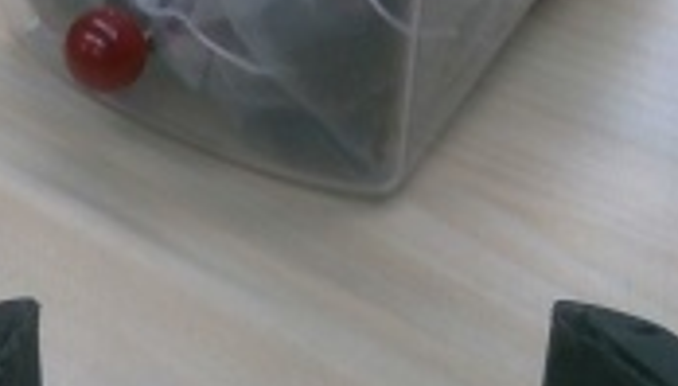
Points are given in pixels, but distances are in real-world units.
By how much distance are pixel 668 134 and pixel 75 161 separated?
0.14 meters

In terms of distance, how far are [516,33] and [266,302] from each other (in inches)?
4.78

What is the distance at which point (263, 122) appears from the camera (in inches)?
7.14

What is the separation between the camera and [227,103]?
0.18m

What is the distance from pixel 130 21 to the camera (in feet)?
0.58

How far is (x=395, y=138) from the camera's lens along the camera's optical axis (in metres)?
0.18

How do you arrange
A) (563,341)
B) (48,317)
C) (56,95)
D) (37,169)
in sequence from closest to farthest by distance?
1. (563,341)
2. (48,317)
3. (37,169)
4. (56,95)

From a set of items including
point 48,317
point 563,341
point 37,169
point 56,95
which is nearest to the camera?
point 563,341

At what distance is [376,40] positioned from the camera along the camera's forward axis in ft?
0.52

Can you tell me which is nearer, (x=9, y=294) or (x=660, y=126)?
(x=9, y=294)

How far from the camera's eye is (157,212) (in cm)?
18.8

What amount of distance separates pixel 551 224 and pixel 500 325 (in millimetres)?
34

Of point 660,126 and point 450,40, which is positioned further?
point 660,126

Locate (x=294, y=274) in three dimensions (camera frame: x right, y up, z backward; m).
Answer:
(-0.010, -0.017, -0.178)

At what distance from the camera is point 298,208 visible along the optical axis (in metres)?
0.19

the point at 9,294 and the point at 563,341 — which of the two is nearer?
the point at 563,341

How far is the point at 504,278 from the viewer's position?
184 mm

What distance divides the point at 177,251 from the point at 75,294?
0.078 ft

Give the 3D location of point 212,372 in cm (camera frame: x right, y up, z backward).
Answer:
(-2.4, -3.4, -15.8)

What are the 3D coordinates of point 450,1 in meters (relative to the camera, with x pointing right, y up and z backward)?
(0.020, 0.035, -0.168)

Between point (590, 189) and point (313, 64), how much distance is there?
80 millimetres

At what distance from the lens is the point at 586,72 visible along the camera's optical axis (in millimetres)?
242

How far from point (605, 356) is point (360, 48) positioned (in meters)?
0.09
